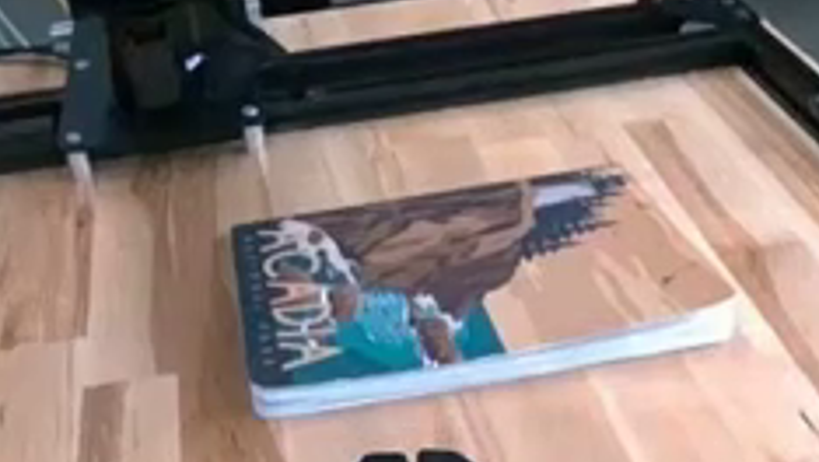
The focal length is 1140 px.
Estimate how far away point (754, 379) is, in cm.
47.8
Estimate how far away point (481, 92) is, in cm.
70.0
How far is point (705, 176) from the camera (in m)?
0.607
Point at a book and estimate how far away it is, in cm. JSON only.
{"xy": [498, 281], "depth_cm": 53.7}
